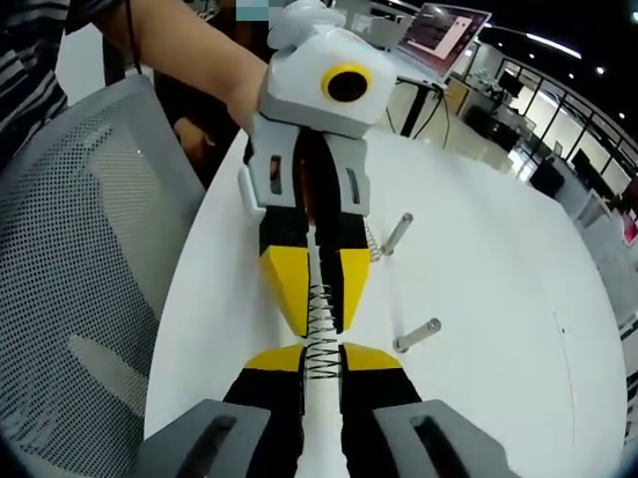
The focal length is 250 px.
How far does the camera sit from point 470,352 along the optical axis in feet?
0.686

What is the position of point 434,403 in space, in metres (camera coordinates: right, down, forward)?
(0.034, 0.048, 0.054)

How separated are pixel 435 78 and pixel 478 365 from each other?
57.8 centimetres

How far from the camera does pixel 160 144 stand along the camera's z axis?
211mm

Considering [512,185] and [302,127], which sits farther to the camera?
[512,185]

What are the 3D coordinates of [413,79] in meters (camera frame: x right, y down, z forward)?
(0.209, -0.350, 0.426)

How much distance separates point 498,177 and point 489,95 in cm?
461.0

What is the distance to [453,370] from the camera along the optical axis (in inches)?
7.63

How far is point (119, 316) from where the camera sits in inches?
6.06

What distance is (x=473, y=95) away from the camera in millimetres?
3342

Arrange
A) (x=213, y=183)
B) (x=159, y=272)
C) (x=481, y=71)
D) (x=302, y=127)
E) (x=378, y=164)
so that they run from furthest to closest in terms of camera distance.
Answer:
(x=481, y=71) → (x=378, y=164) → (x=213, y=183) → (x=159, y=272) → (x=302, y=127)

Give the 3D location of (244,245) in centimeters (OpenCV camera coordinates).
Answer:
(-7.6, 0.7, 24.5)

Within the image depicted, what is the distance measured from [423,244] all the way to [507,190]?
1.473 ft

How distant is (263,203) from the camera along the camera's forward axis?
0.125 meters

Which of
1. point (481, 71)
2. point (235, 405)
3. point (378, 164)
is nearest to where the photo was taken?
point (235, 405)

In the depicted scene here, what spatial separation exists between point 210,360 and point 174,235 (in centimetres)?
14.5

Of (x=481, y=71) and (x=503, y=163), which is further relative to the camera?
(x=481, y=71)

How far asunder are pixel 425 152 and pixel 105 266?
1.934ft

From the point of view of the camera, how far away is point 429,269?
27.4cm

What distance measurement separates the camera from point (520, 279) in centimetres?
30.1

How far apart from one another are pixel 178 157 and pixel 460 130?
4.468 meters

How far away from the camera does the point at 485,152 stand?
309.7 cm

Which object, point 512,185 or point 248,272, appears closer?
point 248,272
